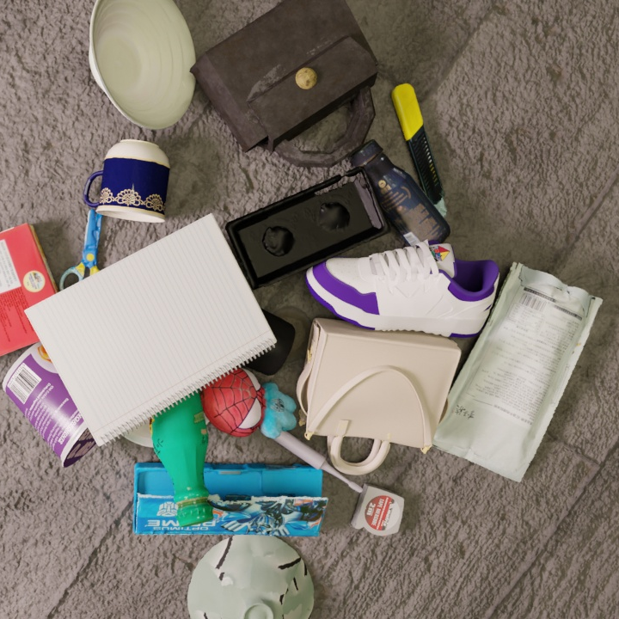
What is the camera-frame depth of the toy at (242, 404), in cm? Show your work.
Opposite edges: (207, 385), (294, 428)
Real size across the view ~ 12.2 cm
Size in the image = sqrt((294 - 207)**2 + (428 - 385)**2) = 97 px
Focal length ~ 790 px
Distance from the camera = focal length * real size / size in the image = 790 * 12.2 / 97 = 99.4 cm
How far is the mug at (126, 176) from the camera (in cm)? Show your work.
Opposite edges: (86, 181), (168, 181)
Real size across the view ~ 10.2 cm
Size in the image = 168 - 86 = 82 px
Distance from the camera = focal length * real size / size in the image = 790 * 10.2 / 82 = 98.3 cm
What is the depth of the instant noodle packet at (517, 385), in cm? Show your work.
Opposite edges: (557, 278), (474, 463)
Real size across the view ~ 27.0 cm
Size in the image = sqrt((557 - 474)**2 + (463 - 278)**2) = 203 px
Distance from the camera = focal length * real size / size in the image = 790 * 27.0 / 203 = 105.1 cm
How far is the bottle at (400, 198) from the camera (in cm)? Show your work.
Opposite edges: (361, 146), (438, 243)
Real size across the view ~ 15.9 cm
Size in the image = sqrt((438 - 361)**2 + (243 - 146)**2) = 124 px
Distance from the camera = focal length * real size / size in the image = 790 * 15.9 / 124 = 101.3 cm
